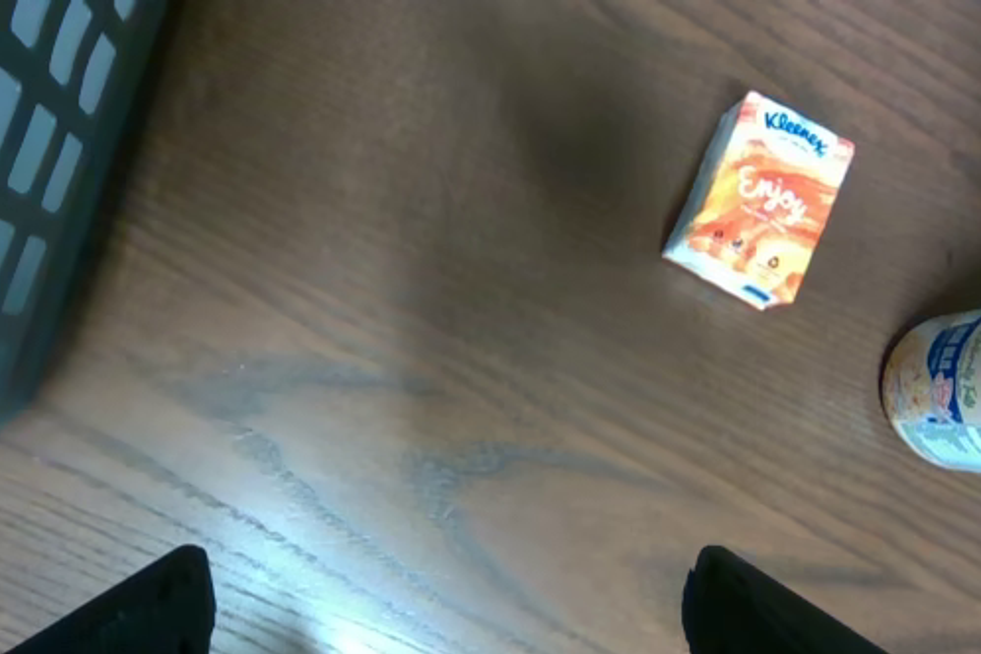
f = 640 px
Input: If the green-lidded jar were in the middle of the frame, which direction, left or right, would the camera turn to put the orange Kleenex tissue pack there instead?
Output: Left.
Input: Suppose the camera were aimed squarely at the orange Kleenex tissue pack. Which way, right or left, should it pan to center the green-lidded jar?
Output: Right.
